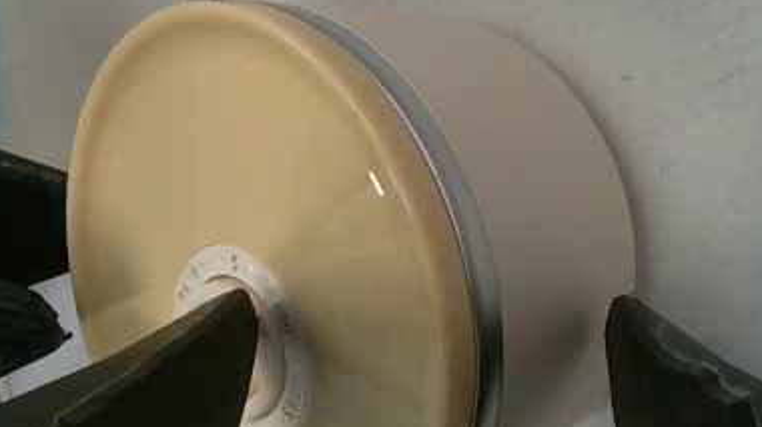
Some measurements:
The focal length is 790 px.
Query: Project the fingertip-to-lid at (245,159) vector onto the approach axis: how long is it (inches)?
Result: 0.8
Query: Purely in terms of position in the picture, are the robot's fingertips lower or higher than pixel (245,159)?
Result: lower
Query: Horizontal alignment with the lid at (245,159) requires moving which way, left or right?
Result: left
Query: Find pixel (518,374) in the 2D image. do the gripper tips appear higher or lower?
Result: higher
